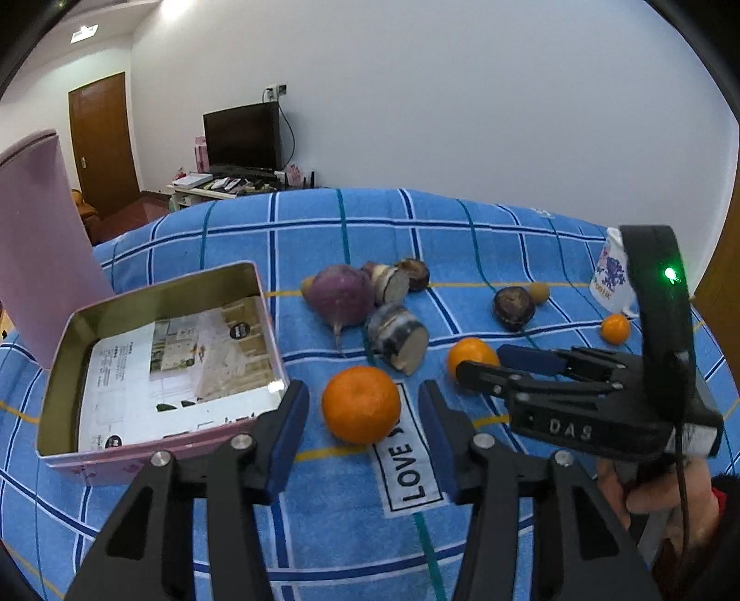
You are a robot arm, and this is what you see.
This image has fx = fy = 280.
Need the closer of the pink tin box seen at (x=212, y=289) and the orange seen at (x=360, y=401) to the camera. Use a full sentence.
Between the orange seen at (x=360, y=401) and the pink tin box seen at (x=212, y=289), the nearer to the camera turns out to be the orange.
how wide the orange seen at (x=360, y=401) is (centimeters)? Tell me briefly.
For the orange seen at (x=360, y=401), the width is 4.5 centimeters.
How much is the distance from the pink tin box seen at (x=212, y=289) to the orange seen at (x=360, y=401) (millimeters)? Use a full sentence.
The direct distance between the pink tin box seen at (x=212, y=289) and the orange seen at (x=360, y=401) works out to 172 millimeters.
